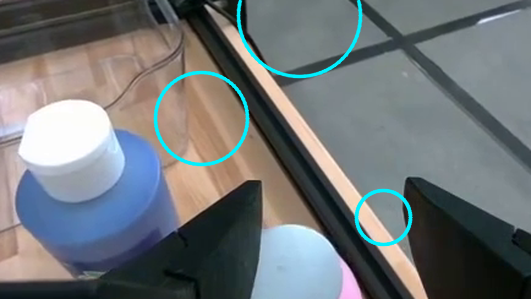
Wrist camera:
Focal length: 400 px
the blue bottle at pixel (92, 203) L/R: Left.
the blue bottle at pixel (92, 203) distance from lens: 13 cm.
